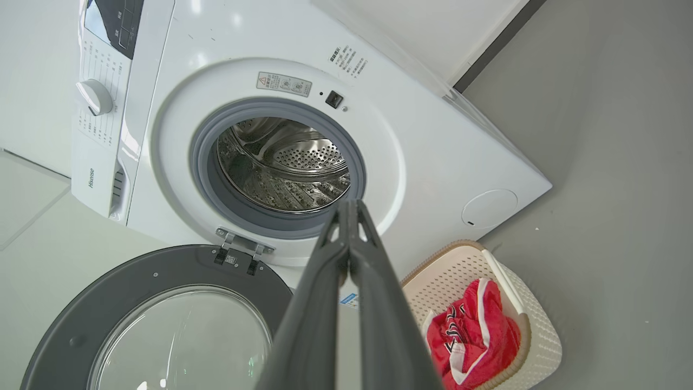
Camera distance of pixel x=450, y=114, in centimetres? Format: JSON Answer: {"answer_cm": 42.4}
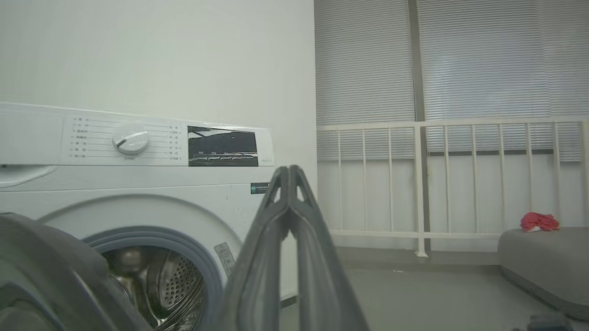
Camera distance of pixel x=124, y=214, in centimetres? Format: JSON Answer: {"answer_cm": 39.5}
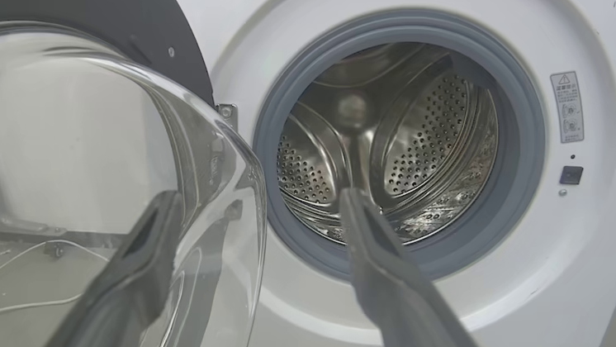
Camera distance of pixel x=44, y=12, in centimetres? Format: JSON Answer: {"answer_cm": 20.3}
